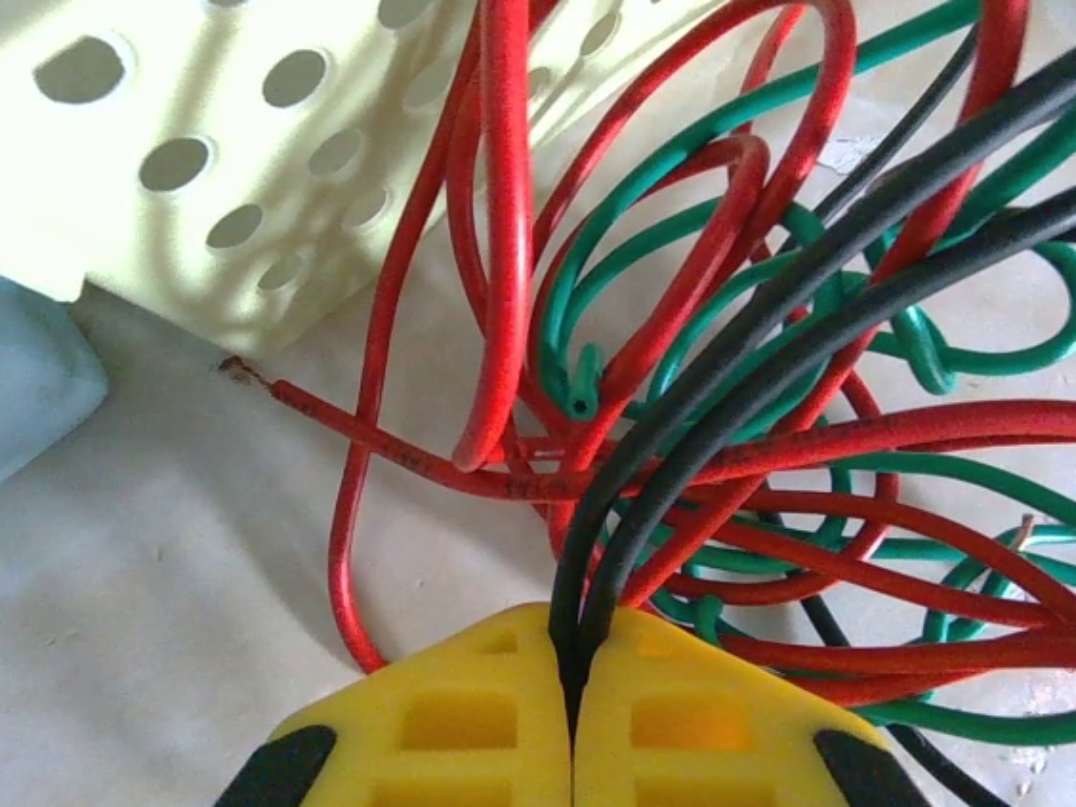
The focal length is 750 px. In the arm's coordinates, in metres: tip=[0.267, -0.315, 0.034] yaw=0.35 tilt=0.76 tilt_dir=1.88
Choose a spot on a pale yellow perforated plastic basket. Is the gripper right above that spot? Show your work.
Pale yellow perforated plastic basket: pixel (208, 88)
Spot straight below the gripper: (568, 643)
Offset right in the picture: about -0.035 m
Offset up in the picture: about 0.050 m
Picture right, in the arm's axes = (cos(yaw), sin(yaw)) = (cos(0.35), sin(0.35)) = (0.939, 0.343)
Picture up, in the arm's axes = (-sin(yaw), cos(yaw)) = (-0.343, 0.939)
Move = offset right * picture right + offset up * picture up = -0.035 * (0.939, 0.343) + 0.050 * (-0.343, 0.939) = (-0.050, 0.035) m
Goal = tip + move = (0.267, -0.315) + (-0.050, 0.035) = (0.217, -0.280) m
Distance to move = sqrt((-0.050)^2 + 0.035^2) = 0.061 m
Lined up (within 0.02 m)? 0.061 >= 0.02, so no
